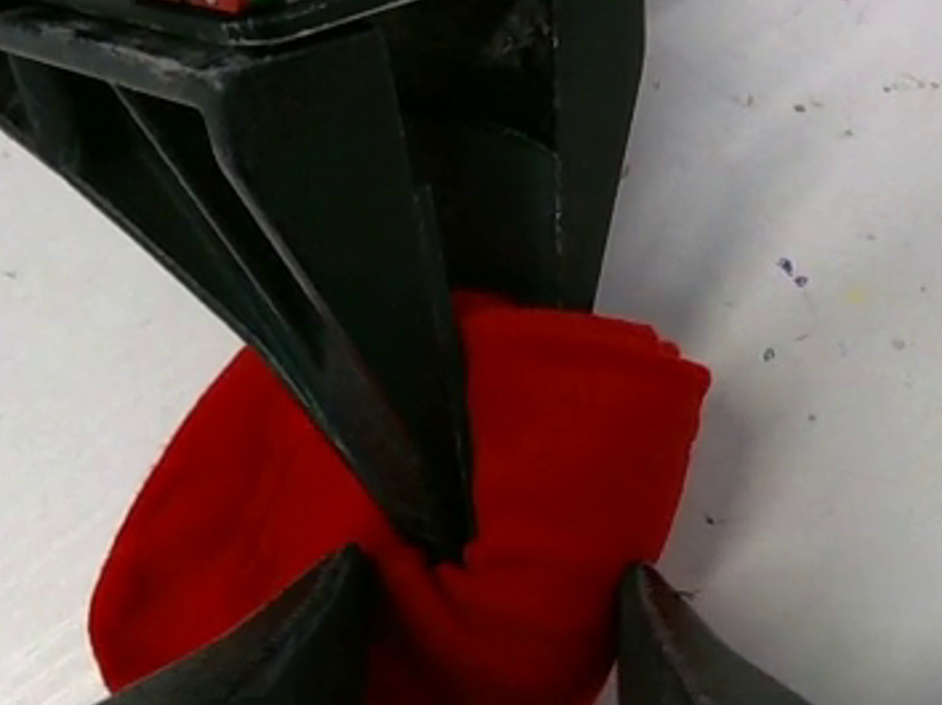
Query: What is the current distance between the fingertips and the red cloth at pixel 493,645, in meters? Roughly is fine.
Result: 0.01 m
